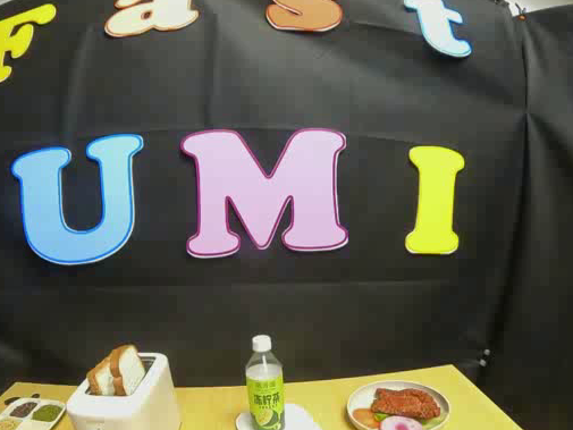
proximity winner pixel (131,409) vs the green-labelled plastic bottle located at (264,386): pixel (131,409)
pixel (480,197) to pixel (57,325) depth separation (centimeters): 13.1
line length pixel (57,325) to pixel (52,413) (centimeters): 27.6
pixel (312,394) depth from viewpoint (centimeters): 70.3
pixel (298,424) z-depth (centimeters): 56.0
